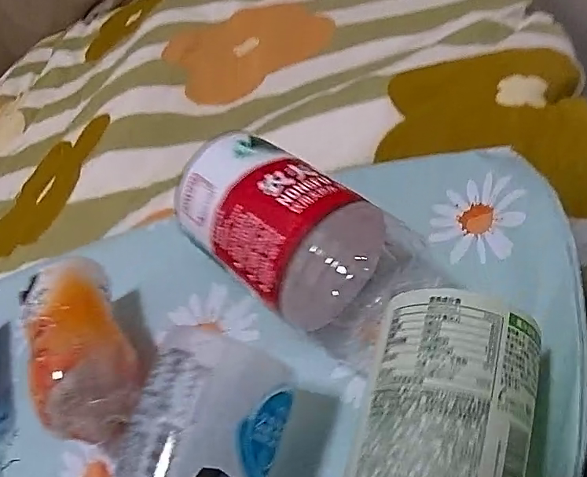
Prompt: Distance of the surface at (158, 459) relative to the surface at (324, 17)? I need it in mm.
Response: 758 mm

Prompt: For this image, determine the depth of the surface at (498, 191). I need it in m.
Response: 0.235 m

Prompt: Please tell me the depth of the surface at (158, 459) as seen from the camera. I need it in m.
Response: 0.153 m

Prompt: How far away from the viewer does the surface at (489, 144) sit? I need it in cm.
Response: 34.6 cm

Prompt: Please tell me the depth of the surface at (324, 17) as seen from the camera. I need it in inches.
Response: 29.9 in

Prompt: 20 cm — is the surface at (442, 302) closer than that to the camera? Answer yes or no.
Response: yes

